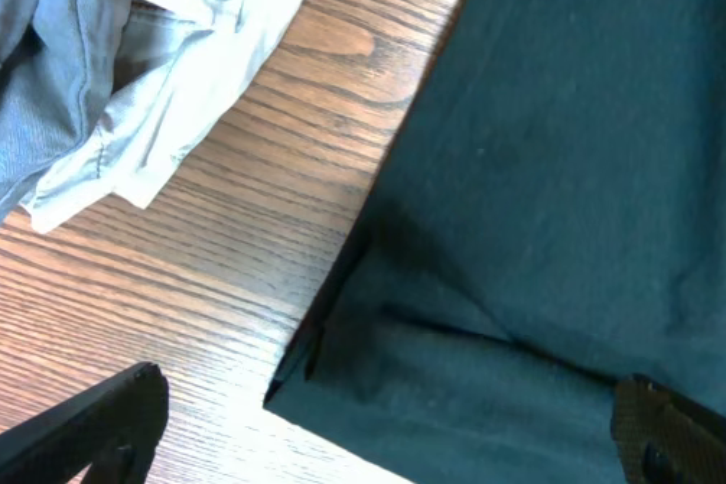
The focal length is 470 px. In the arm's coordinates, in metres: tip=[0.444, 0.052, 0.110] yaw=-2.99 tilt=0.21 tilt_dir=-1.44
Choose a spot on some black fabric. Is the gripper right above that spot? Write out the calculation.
Black fabric: pixel (601, 237)
Going straight down, the gripper lands at: (389, 237)
Offset right in the picture ≈ 0.093 m
Offset up in the picture ≈ 0.002 m
Picture right, in the arm's axes = (cos(yaw), sin(yaw)) = (cos(-2.99), sin(-2.99)) = (-0.989, -0.151)
Picture up, in the arm's axes = (-sin(yaw), cos(yaw)) = (0.151, -0.989)
Move = offset right × picture right + offset up × picture up = 0.093 × (-0.989, -0.151) + 0.002 × (0.151, -0.989) = (-0.092, -0.016) m
Target = tip + move = (0.444, 0.052) + (-0.092, -0.016) = (0.352, 0.036) m
Length of the move = √((-0.092)² + (-0.016)²) = 0.093 m
Lined up (within 0.02 m)? 0.093 ≥ 0.02, so no
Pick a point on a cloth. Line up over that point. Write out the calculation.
Cloth: pixel (197, 48)
Going straight down, the gripper lands at: (389, 237)
Offset right in the picture ≈ -0.068 m
Offset up in the picture ≈ 0.075 m
Picture right, in the arm's axes = (cos(yaw), sin(yaw)) = (cos(-2.99), sin(-2.99)) = (-0.989, -0.151)
Picture up, in the arm's axes = (-sin(yaw), cos(yaw)) = (0.151, -0.989)
Move = offset right × picture right + offset up × picture up = -0.068 × (-0.989, -0.151) + 0.075 × (0.151, -0.989) = (0.079, -0.064) m
Target = tip + move = (0.444, 0.052) + (0.079, -0.064) = (0.523, -0.012) m
Length of the move = √(0.079² + (-0.064)²) = 0.102 m
Lined up already (within 0.02 m)? 0.102 ≥ 0.02, so no
